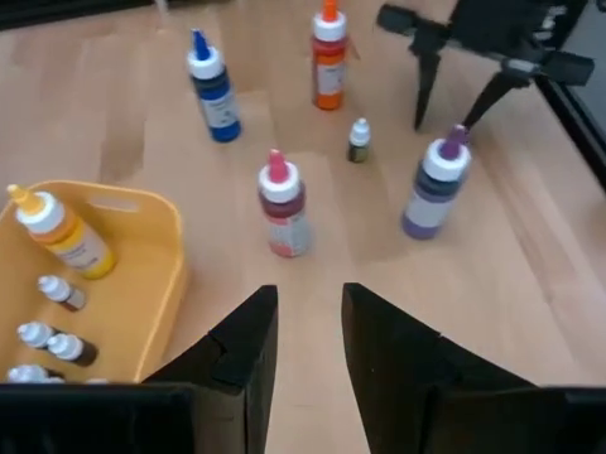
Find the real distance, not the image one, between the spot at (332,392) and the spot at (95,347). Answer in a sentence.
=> It's about 7.5 inches.
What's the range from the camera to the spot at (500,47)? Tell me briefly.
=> Estimated at 12.8 inches.
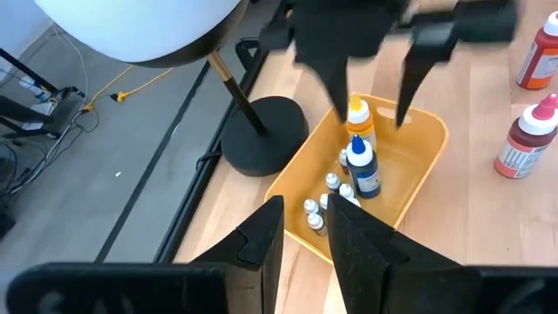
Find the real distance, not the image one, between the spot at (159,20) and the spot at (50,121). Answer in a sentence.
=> It's about 112.8 inches.
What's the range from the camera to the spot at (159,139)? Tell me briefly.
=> Estimated at 75.8 inches.
